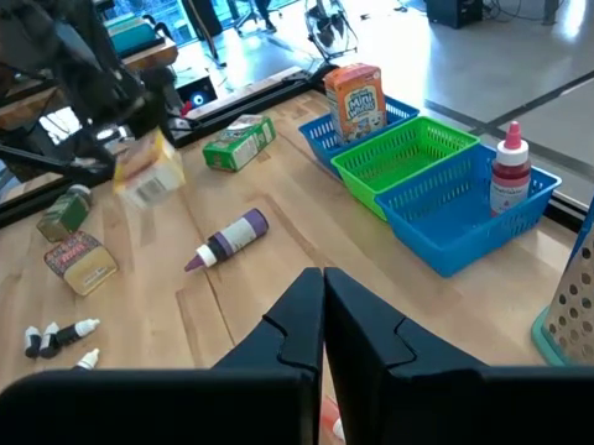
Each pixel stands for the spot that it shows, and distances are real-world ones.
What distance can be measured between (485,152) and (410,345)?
0.462m

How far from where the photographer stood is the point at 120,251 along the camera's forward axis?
59.8 centimetres

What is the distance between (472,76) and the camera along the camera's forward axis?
258.4 centimetres

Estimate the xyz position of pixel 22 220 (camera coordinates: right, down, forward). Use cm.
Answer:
(-52.8, -0.4, 76.3)

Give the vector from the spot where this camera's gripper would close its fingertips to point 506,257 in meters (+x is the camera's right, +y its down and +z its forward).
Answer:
(0.204, 0.018, 0.301)

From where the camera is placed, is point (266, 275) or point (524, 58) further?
point (524, 58)

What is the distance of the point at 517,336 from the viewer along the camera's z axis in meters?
0.345

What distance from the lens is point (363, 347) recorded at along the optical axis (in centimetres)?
6.8

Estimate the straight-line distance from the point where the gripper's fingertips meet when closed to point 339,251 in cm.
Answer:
37.4

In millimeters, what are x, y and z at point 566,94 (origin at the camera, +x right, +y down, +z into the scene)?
(1427, -679, 2134)

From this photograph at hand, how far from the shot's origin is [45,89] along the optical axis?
5.084ft

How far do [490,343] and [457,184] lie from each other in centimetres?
20.5

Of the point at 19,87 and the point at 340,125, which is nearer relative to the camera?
the point at 340,125

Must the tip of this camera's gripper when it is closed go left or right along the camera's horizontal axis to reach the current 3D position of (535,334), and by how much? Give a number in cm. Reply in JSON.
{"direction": "right", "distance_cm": 18.8}

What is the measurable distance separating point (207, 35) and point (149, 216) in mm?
3918

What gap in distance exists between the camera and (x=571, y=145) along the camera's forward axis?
181.4 cm

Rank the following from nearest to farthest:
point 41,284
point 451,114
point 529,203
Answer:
point 529,203 < point 41,284 < point 451,114

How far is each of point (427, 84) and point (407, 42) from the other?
34.50 inches

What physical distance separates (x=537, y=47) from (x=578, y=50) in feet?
0.789

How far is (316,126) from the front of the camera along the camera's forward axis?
0.634 m

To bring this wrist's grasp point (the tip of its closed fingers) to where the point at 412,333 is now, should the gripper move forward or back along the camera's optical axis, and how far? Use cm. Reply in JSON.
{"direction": "back", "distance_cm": 4.0}

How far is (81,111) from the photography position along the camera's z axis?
474 mm

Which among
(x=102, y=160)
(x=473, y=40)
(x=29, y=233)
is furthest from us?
(x=473, y=40)

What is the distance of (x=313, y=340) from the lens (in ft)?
0.220

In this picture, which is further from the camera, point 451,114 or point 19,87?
point 451,114

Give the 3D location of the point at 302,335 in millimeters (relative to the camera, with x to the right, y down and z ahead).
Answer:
(1, 19, 69)

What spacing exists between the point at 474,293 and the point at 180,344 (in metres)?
0.307
